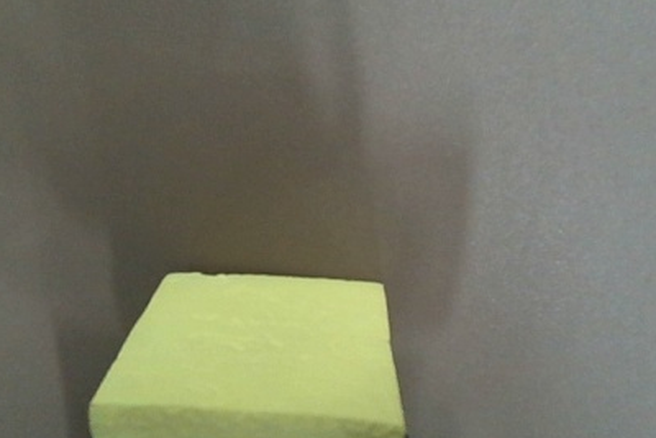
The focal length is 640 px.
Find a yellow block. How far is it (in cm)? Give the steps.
Pixel: (250, 422)
Edge pixels: (92, 430), (404, 430)
Span in the image = 404 - 92 = 312 px
Actual span: about 5.6 cm
Depth = focal length * actual span / span in the image = 640 * 5.6 / 312 = 11.5 cm
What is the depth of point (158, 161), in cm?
16.7
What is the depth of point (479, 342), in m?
0.169
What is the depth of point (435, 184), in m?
0.160
